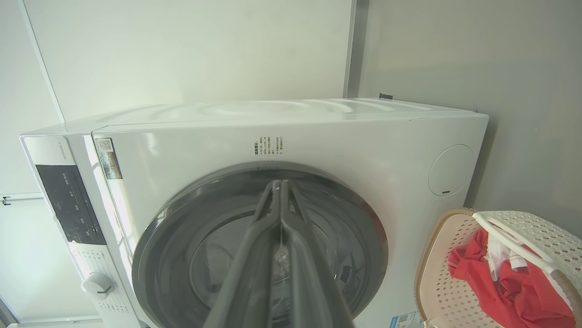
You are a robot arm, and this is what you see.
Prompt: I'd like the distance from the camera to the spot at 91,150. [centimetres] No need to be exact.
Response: around 35 centimetres

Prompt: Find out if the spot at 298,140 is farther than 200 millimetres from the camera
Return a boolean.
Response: true

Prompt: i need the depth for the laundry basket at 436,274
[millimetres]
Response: around 470 millimetres

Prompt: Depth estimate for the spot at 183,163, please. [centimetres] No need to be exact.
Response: around 36 centimetres

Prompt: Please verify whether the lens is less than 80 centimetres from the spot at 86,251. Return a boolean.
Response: true

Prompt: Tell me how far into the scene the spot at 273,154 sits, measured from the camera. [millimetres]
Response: around 380 millimetres

